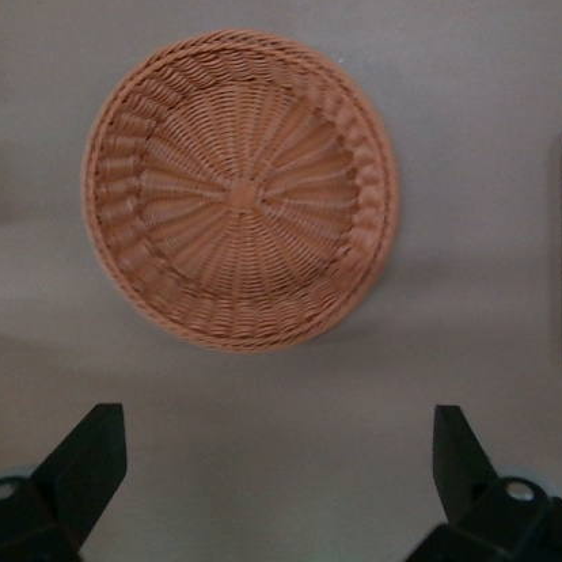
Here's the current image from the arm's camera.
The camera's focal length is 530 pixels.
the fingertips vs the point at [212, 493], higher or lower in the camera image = higher
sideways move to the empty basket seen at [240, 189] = 67 millimetres left
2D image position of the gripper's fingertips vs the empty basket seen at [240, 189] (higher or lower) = lower
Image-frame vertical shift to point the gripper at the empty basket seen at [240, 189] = up
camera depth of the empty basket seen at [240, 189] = 522 millimetres
